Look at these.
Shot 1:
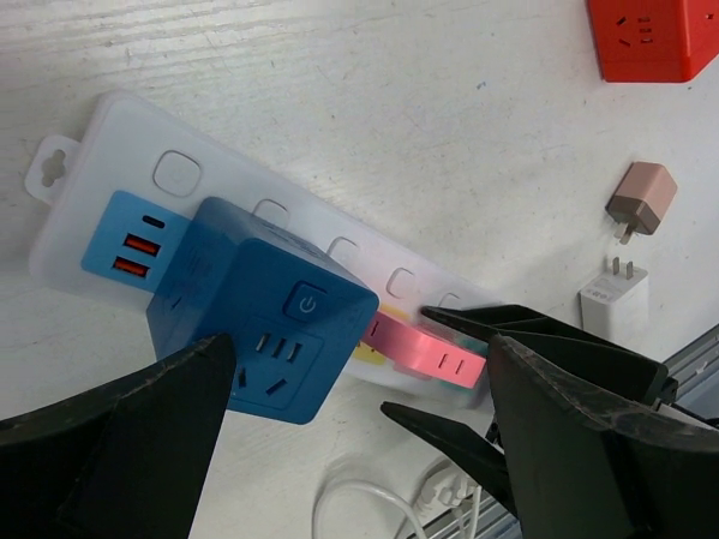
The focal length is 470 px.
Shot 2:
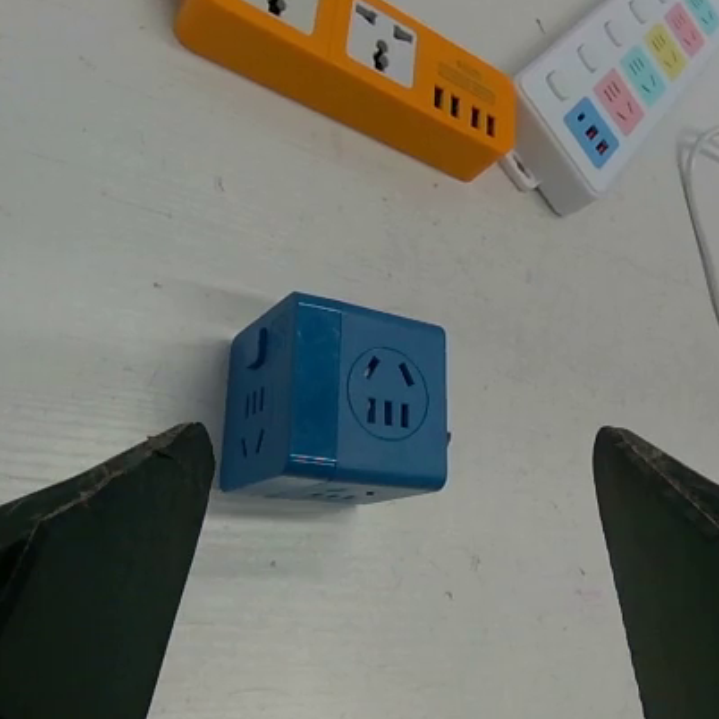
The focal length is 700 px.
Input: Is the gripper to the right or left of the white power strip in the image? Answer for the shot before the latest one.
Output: Right.
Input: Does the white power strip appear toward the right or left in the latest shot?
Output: Right.
